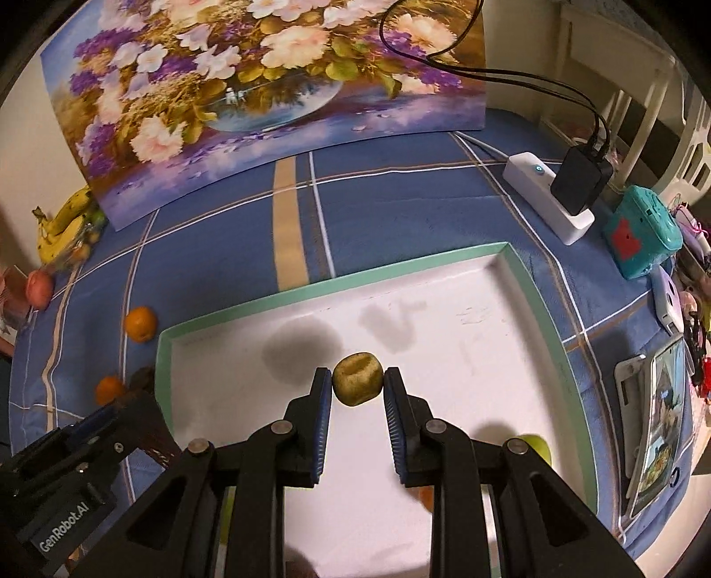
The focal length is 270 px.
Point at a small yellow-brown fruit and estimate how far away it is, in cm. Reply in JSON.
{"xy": [359, 372], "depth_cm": 11.5}
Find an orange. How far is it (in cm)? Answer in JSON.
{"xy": [141, 322], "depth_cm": 19.4}
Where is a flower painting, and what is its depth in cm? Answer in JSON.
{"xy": [178, 127], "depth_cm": 22.8}
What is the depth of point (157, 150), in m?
0.240
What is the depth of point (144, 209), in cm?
29.4
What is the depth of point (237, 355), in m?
0.196
